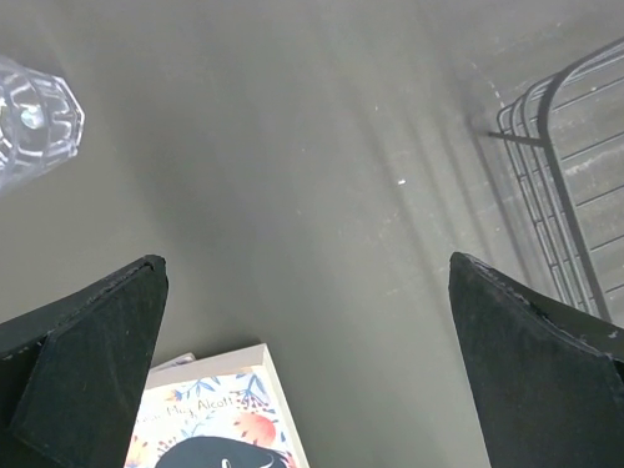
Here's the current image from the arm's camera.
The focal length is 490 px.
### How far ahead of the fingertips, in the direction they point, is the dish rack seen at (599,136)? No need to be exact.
15 centimeters

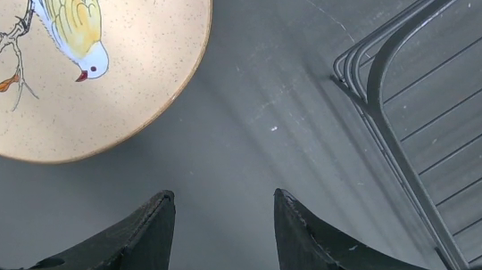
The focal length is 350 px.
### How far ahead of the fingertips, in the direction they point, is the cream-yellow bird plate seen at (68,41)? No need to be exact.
11 centimeters

